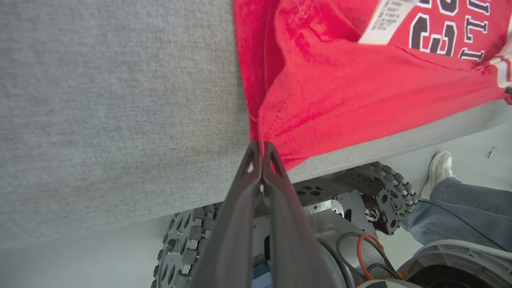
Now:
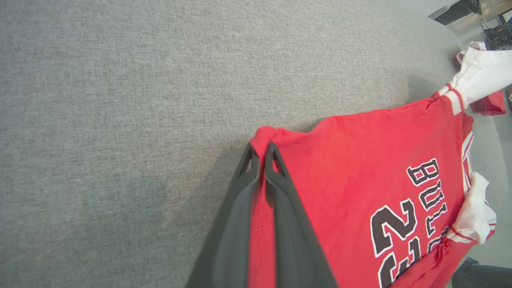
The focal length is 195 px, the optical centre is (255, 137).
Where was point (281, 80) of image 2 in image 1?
out of view
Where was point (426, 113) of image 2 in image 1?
out of view
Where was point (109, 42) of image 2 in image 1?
out of view
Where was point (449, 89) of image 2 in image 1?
out of view
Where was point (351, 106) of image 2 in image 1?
out of view
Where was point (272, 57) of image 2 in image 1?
out of view
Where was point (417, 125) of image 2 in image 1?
out of view
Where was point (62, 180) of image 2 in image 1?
out of view
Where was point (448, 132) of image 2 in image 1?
out of view
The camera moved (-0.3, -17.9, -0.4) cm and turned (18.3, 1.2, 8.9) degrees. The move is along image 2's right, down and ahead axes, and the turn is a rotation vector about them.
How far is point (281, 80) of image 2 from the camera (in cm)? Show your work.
Same point in image 1: out of view, so can't triangulate
Depth: about 17.3 cm
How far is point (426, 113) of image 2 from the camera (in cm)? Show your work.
Same point in image 1: out of view, so can't triangulate
Depth: about 24.6 cm
